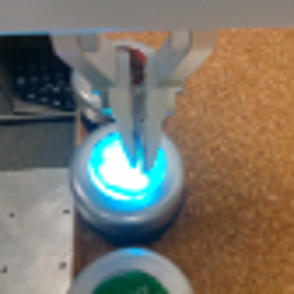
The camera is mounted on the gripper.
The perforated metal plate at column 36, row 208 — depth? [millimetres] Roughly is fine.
711 millimeters
